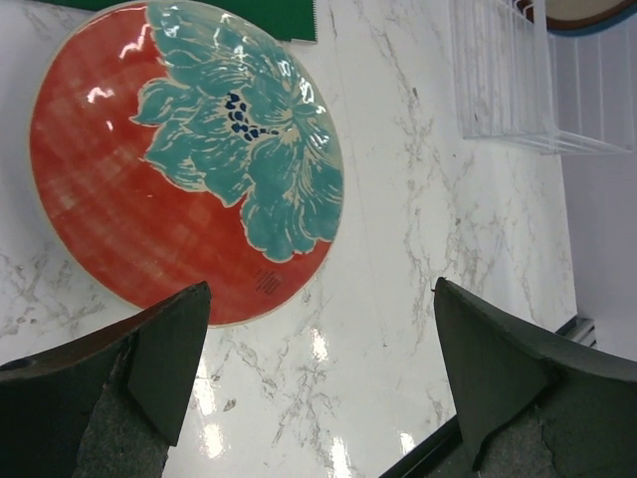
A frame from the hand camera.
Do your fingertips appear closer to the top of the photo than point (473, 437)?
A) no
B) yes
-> B
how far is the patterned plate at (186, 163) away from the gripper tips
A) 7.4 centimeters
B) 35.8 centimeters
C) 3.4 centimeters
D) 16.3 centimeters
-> D
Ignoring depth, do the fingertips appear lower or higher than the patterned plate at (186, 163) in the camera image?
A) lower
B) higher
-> A
